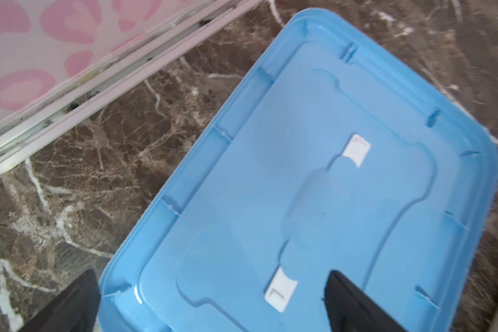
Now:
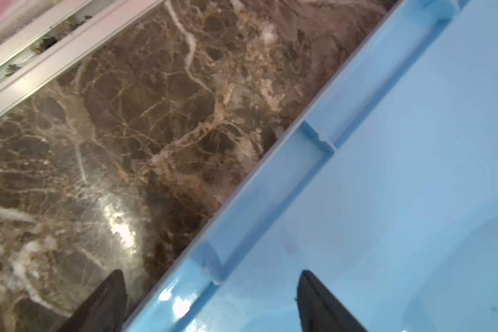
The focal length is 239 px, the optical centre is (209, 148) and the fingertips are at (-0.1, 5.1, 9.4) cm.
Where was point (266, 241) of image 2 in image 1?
[201, 189]
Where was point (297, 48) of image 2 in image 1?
[209, 97]
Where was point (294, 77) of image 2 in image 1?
[209, 110]
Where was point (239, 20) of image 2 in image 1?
[180, 86]
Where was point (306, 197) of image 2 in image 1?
[219, 164]
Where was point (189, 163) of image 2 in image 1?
[159, 154]
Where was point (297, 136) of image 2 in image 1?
[212, 135]
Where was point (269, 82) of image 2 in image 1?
[197, 112]
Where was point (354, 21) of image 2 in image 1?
[234, 84]
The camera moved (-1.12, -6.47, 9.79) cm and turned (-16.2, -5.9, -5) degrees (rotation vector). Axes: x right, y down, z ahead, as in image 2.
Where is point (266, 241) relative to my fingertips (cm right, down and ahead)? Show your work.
In image 1: (201, 189)
Lens distortion: small
With the camera's turn undone = (201, 189) rotated by (16.2, 5.9, 5) degrees = (225, 121)
Parallax in y = 121 - 241 = -120 px
Pixels from centre = 121 - 148 = -27 px
Depth = (focal length * move down - pixels from centre * move ahead) / parallax = (239 * (-6.47) - (-27) * 9.79) / (-120) = (-1546.33 - (-264.33)) / (-120) = -1282 / (-120) = 10.7 cm
Right of the camera ~ 2.6 cm
Down from the camera ~ 4.0 cm
From the fingertips = (right, down, depth) - fingertips = (2.6, 4.0, 10.7) - (-0.1, 5.1, 9.4) = (2.7, -1.1, 1.3) cm
Between the fingers? no
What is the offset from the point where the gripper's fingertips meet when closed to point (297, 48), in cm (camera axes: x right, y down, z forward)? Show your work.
In image 1: (209, 97)
Lens distortion: small
With the camera's turn undone = (209, 97) rotated by (16.2, 5.9, 5) degrees = (243, 20)
Parallax in x = 243 - 297 = -54 px
Pixels from centre = 243 - 209 = 34 px
Depth = (focal length * move right - pixels from centre * move ahead) / parallax = (239 * (-1.12) - 34 * 9.79) / (-54) = (-267.68 - 332.86) / (-54) = -600.54 / (-54) = 11.1 cm
Right of the camera ~ 4.1 cm
Down from the camera ~ -4.4 cm
From the fingertips = (right, down, depth) - fingertips = (4.1, -4.4, 11.1) - (-0.1, 5.1, 9.4) = (4.2, -9.5, 1.7) cm
Between the fingers? no
